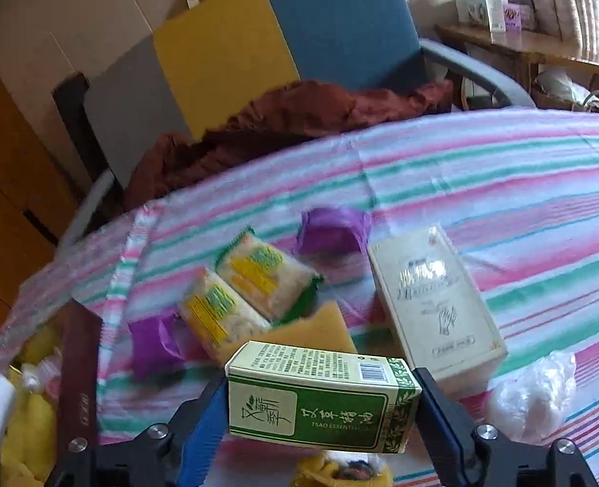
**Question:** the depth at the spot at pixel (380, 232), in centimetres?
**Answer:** I'd estimate 25.7 cm.

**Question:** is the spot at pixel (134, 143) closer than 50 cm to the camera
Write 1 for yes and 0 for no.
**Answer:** 0

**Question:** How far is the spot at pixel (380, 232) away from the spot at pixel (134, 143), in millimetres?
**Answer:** It comes to 985 mm.

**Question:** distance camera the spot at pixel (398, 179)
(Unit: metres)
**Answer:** That's 0.298 m.

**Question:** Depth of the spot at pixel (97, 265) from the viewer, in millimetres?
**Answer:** That's 425 mm.

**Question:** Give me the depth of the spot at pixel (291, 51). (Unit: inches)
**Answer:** Approximately 28.7 in.

